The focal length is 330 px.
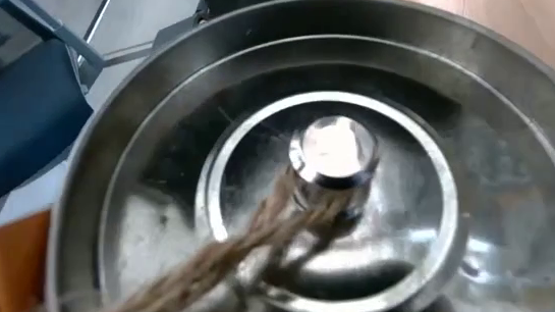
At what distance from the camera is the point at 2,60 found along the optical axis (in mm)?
1040

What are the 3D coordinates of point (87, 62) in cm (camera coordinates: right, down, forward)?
(-59.1, -29.0, 103.7)

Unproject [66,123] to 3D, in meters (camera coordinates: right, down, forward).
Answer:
(-0.530, -0.081, 0.844)

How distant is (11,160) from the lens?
0.815 m

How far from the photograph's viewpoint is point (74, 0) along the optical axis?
269.4cm

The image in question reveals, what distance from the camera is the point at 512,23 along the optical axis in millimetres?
154

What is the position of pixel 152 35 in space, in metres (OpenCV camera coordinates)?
(-0.749, -0.724, 1.987)

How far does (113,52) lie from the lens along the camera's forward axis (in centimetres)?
202.9

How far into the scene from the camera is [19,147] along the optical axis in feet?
2.664

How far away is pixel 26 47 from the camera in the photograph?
105.3 cm

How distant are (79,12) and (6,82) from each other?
6.211 feet

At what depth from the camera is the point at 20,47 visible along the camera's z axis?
1045 millimetres

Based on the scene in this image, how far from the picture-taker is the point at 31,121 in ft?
2.740

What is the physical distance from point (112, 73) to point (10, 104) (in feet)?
3.483

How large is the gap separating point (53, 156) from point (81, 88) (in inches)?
7.83
